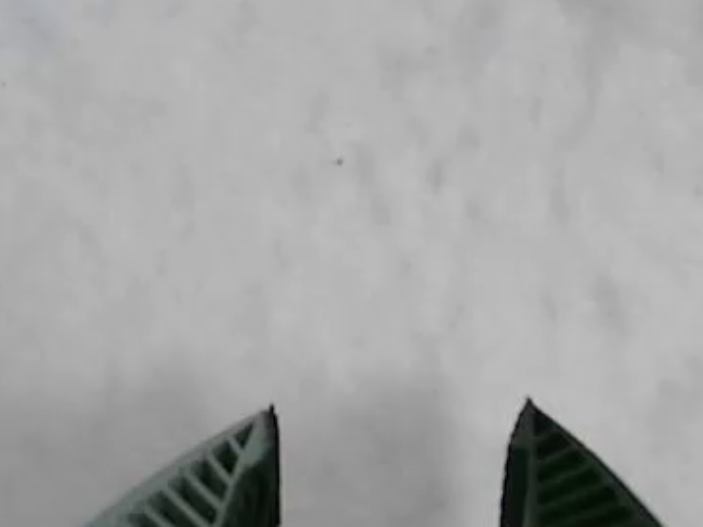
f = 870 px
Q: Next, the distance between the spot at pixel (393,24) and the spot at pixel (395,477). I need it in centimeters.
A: 7.4
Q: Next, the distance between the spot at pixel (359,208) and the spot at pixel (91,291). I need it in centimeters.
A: 4.7
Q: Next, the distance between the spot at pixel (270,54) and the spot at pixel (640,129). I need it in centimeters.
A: 6.2
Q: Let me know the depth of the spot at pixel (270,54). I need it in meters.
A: 0.147
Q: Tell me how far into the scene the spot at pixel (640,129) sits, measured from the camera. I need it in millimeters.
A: 145
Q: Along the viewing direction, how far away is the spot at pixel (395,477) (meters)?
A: 0.137
